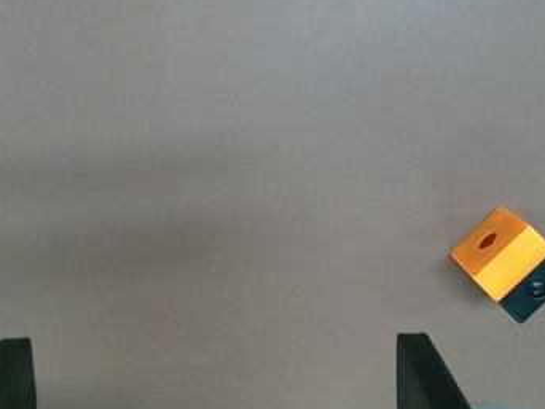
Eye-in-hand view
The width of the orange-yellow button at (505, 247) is 7.0 cm.
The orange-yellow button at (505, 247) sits 55.5 cm from the camera.
